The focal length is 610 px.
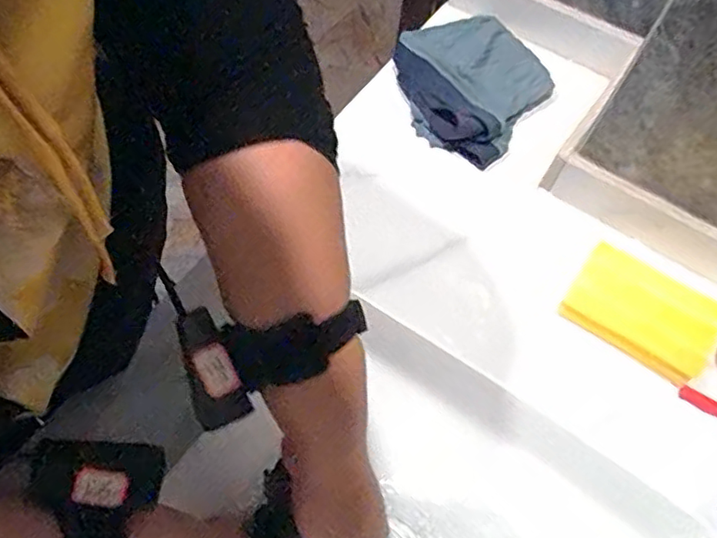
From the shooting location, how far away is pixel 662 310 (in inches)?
19.43

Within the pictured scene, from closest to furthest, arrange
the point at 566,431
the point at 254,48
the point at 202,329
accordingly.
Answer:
the point at 254,48 → the point at 202,329 → the point at 566,431

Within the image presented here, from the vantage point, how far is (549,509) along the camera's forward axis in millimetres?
506

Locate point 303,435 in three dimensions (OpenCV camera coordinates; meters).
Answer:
(-0.033, 0.099, 0.364)

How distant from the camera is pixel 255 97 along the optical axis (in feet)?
1.121

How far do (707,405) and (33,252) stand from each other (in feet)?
1.556

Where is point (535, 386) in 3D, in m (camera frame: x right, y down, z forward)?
(0.134, 0.090, 0.482)

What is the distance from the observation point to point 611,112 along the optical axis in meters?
0.485

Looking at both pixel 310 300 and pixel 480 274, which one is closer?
pixel 310 300

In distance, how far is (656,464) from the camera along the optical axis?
1.524 ft

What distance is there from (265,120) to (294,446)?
0.642 feet

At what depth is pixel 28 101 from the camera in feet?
0.621

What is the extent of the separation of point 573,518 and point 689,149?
0.963 ft

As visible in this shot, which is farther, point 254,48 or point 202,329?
point 202,329

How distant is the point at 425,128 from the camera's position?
58.5 centimetres

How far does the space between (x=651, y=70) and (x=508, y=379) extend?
0.243m

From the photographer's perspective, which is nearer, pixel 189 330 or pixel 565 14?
pixel 189 330

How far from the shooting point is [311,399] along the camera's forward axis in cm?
35.7

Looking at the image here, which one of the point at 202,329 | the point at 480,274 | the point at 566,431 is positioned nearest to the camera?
the point at 202,329

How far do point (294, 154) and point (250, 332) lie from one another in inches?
4.34

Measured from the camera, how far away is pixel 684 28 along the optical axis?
412mm

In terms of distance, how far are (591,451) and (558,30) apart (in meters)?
0.407

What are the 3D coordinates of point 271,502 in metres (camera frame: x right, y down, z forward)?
(-0.062, 0.166, 0.433)
